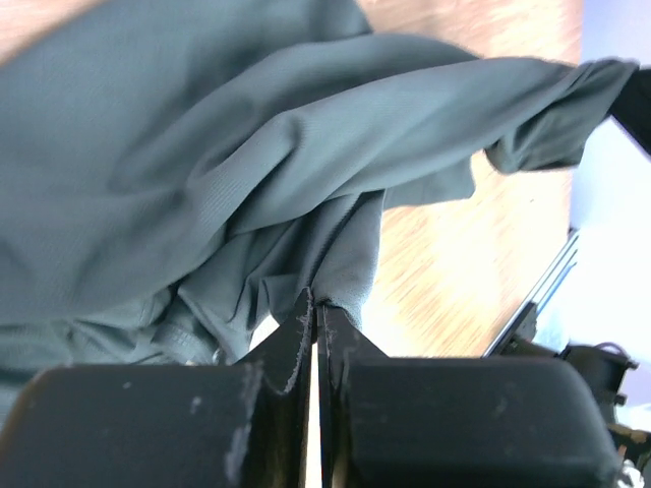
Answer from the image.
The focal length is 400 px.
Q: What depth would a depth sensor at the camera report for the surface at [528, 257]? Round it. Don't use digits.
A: Twenty-three inches.
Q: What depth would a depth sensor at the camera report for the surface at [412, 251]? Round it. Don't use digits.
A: Fourteen inches.
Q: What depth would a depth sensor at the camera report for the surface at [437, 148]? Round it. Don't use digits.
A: Ten inches.
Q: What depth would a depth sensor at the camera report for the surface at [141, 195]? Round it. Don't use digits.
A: Seven inches.
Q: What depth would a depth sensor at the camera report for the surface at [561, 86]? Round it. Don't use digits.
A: Eleven inches.
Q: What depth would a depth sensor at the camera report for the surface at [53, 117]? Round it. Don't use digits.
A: Six inches.
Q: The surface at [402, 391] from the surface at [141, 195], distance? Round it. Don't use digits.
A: Seven inches.
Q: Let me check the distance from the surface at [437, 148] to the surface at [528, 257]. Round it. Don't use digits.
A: Sixteen inches.
